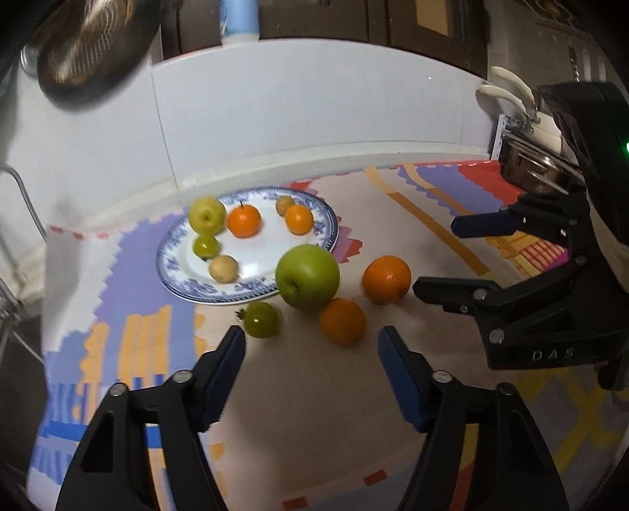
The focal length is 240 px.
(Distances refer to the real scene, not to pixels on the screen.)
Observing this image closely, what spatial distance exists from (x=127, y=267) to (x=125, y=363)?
0.153m

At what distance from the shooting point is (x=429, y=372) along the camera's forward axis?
0.242 ft

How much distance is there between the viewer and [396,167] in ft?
1.338

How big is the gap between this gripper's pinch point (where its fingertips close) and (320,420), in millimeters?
64

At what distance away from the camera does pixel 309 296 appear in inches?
6.62

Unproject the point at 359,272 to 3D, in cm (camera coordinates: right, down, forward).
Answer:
(4.7, 0.6, 23.1)

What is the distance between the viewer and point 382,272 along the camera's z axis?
0.597ft

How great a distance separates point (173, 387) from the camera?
64 mm

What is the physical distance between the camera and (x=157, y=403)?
55 millimetres

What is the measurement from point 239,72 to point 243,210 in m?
0.208

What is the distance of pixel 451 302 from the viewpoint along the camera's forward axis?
0.113 m

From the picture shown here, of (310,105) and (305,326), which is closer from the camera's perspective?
(305,326)

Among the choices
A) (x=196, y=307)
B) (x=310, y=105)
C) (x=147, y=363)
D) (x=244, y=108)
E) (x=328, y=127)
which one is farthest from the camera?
(x=328, y=127)

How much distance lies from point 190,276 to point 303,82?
1.018ft

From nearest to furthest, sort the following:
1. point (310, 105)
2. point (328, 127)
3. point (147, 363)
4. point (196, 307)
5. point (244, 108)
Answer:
point (147, 363), point (196, 307), point (244, 108), point (310, 105), point (328, 127)

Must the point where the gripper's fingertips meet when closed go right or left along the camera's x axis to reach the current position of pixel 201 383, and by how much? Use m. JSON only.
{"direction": "left", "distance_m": 0.037}

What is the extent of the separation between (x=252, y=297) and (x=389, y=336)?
0.130m

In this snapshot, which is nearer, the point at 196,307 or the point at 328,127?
the point at 196,307

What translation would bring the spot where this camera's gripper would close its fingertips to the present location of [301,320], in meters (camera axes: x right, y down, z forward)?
(-0.008, 0.008, 0.063)

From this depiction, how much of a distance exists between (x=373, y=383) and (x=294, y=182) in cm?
31.4

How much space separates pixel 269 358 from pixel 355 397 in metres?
0.068

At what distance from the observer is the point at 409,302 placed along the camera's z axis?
200 mm

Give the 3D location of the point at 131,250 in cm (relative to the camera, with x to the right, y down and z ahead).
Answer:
(-26.2, -2.4, 28.0)

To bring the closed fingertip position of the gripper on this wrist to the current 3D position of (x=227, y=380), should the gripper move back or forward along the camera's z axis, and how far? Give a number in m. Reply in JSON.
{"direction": "back", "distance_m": 0.047}

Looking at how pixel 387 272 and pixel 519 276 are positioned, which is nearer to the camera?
pixel 387 272

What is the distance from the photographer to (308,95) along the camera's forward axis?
11.80 inches

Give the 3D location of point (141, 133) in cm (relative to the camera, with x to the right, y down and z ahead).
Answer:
(-24.8, -19.5, 24.7)
